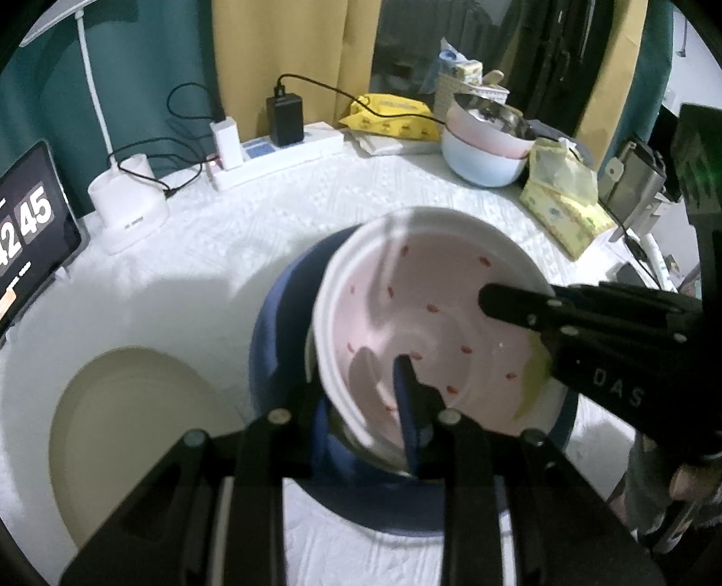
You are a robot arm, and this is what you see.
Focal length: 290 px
> Give the pixel coordinates of the blue plate. Answer in JSON.
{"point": [280, 328]}
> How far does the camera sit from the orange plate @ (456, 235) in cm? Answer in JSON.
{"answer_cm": null}
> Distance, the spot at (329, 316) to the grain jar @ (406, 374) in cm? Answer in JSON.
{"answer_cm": null}
